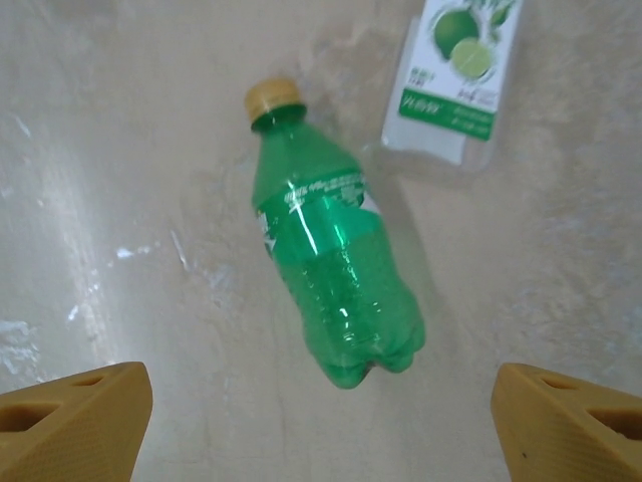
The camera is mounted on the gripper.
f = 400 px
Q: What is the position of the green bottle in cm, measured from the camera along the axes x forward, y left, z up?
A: (18.6, -0.6, -1.6)
